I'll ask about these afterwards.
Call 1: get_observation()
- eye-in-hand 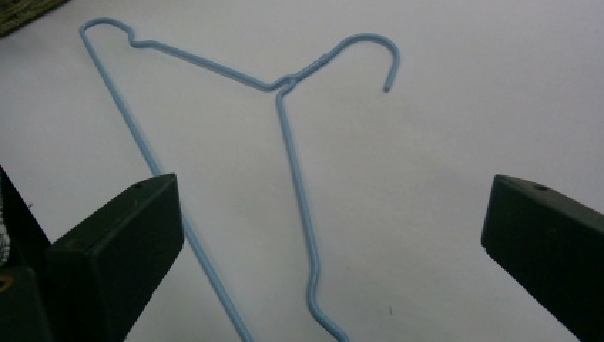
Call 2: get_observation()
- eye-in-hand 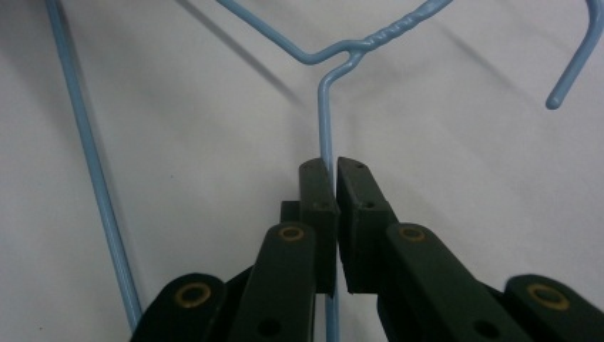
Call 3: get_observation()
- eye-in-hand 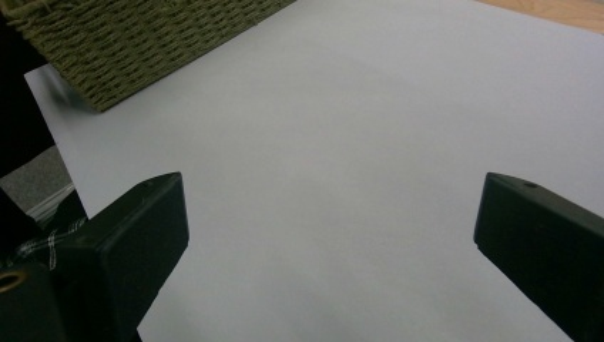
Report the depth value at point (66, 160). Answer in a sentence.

It's about 33.3 cm away.

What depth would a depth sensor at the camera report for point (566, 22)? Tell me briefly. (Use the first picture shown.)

Estimated at 23.6 cm.

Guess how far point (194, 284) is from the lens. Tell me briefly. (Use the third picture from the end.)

Roughly 17.5 cm.

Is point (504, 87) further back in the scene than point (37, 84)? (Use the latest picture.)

No

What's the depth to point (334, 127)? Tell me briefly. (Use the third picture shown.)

Around 30.0 cm.

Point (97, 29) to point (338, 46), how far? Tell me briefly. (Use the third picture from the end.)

Close to 23.4 cm.

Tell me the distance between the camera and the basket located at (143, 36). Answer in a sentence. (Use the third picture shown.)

It's about 35.3 cm away.

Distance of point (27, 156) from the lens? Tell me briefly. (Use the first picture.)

Close to 23.1 cm.

